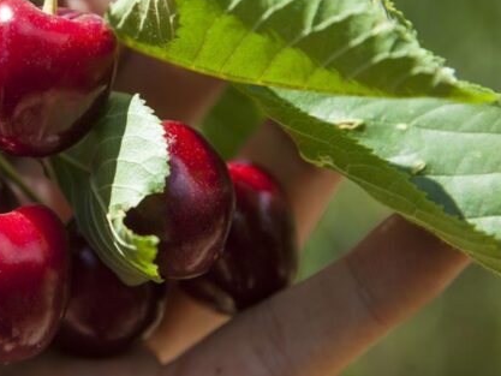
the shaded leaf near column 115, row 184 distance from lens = 230 mm
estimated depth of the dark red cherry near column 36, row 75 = 227 mm
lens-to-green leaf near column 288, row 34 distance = 218 mm
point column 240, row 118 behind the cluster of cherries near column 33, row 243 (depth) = 97 mm
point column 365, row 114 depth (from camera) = 250 mm
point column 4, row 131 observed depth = 232 mm
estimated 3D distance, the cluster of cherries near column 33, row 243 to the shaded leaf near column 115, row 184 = 16 mm
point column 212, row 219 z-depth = 236 mm
